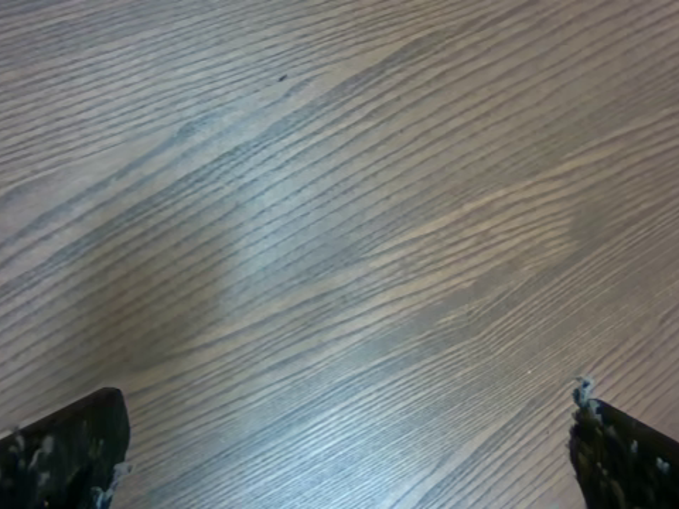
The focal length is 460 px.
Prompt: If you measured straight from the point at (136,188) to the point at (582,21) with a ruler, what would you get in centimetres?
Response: approximately 34.7 centimetres

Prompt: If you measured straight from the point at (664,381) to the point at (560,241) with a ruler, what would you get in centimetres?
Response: approximately 17.1 centimetres

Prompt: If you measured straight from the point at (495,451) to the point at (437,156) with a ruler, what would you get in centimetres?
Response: approximately 22.9 centimetres

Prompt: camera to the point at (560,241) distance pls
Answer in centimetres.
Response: approximately 35.3 centimetres

